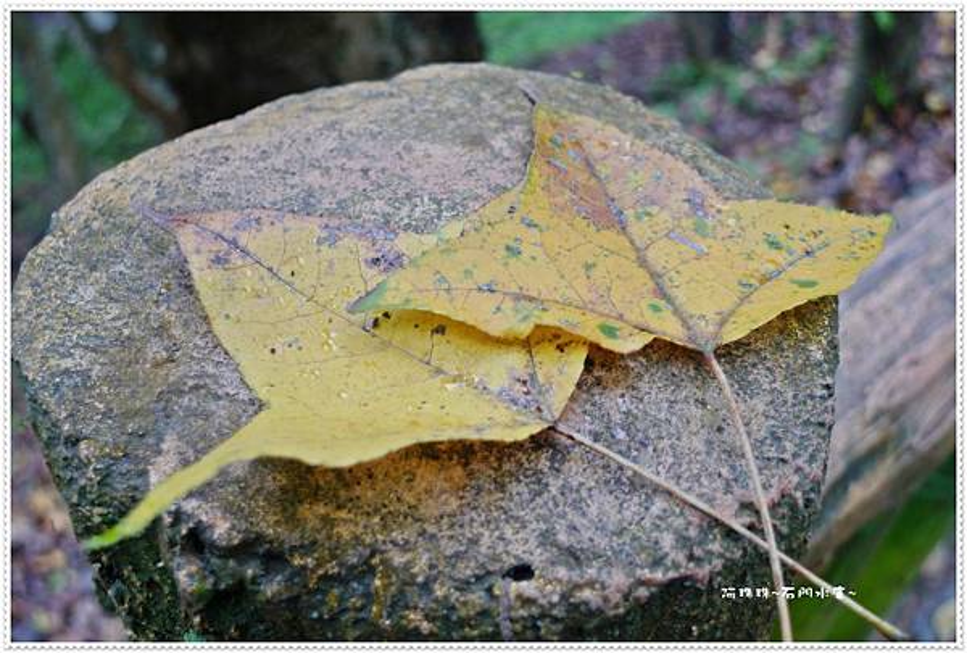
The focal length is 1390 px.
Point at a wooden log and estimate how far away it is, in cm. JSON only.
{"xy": [892, 374], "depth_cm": 40.1}
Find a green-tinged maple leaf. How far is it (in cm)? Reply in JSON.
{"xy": [627, 250], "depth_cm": 30.0}
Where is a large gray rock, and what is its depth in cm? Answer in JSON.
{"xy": [415, 499], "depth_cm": 28.3}
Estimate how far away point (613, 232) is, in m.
0.30
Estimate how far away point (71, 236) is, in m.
0.32
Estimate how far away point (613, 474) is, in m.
0.29
